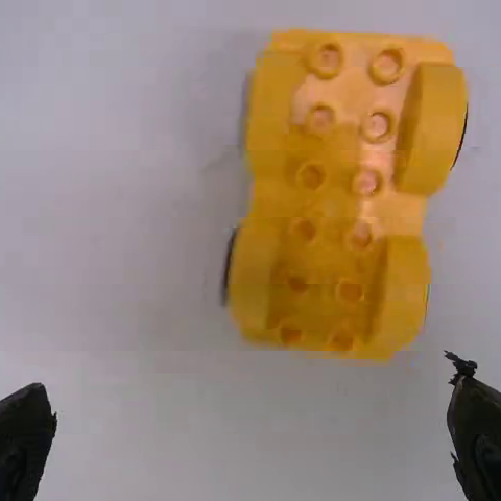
fingertips to the wheel at (432,125), forward component along the gripper's pointing direction only?
Answer: ~4.0 cm
Right or left: which way to slide the gripper toward the wheel at (432,125)?
Answer: Right
Figure out if the end effector must move up or down in its own image frame to point at the wheel at (432,125).
Answer: Up
